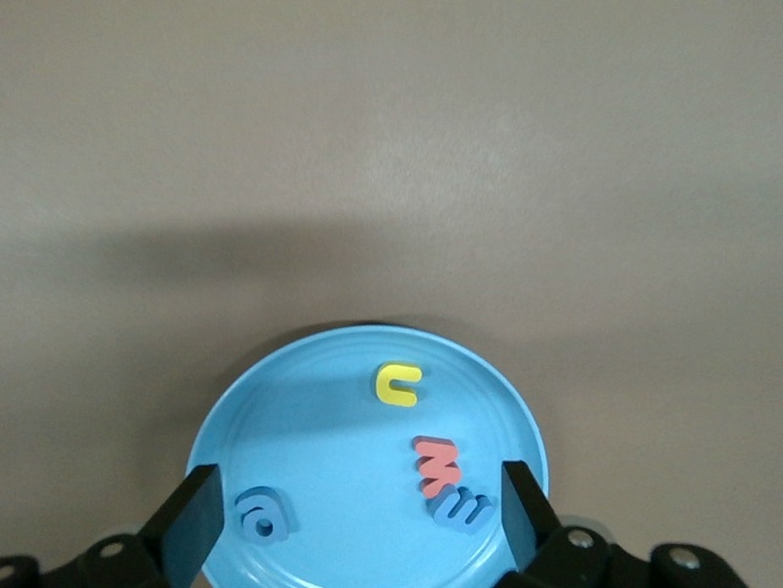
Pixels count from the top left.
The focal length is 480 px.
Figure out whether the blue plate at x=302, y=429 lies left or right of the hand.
Left.
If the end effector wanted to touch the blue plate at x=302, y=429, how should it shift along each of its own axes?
4.0 cm left, 2.8 cm down, 10.3 cm forward.
